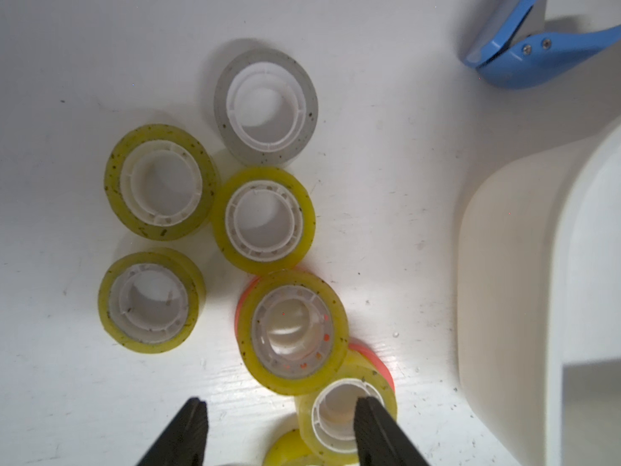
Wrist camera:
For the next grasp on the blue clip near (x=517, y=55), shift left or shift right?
Right

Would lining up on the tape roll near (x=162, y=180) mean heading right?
No

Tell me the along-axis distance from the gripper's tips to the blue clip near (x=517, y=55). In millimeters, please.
91 millimeters

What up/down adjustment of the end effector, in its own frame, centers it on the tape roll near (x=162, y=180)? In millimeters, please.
Up by 53 millimeters

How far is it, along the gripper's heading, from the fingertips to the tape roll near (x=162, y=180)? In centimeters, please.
7.8 centimeters

